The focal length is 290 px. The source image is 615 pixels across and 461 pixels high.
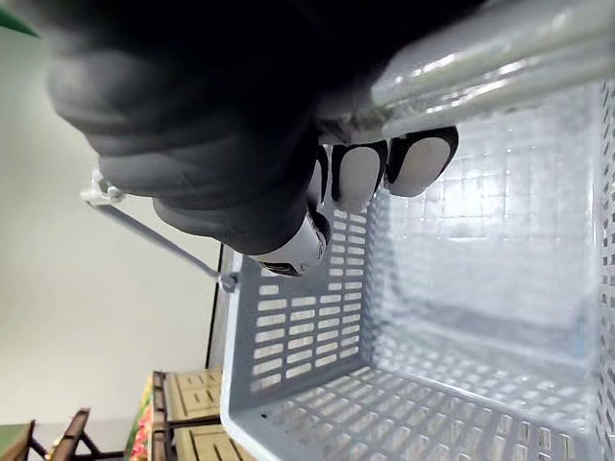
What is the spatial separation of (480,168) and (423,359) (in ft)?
0.69

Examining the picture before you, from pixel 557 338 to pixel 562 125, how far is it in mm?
182

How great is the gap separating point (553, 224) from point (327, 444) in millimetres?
262

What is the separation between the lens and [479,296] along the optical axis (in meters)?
0.29

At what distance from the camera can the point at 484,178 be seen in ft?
0.93

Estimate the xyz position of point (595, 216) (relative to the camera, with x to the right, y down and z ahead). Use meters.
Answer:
(0.237, -0.019, 0.231)

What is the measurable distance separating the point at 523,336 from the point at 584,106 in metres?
0.20

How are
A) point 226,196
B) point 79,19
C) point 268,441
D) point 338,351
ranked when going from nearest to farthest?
point 79,19, point 226,196, point 268,441, point 338,351

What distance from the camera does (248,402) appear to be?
26.5 centimetres

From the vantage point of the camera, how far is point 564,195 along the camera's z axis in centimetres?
24.5

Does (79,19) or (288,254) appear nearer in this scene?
(79,19)

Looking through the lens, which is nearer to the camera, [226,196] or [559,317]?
[226,196]

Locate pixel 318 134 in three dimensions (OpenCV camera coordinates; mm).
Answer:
(5, -27, 76)

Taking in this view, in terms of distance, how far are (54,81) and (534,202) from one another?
327 mm

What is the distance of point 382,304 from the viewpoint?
364mm

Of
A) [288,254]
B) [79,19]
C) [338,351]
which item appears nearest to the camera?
[79,19]

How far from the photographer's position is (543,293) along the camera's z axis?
0.25 metres

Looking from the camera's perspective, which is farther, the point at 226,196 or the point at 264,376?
the point at 264,376

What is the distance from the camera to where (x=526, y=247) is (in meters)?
0.26

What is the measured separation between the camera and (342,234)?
348 mm

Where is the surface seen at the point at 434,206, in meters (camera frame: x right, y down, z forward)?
(0.147, -0.037, 0.319)

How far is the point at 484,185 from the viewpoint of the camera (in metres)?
0.28
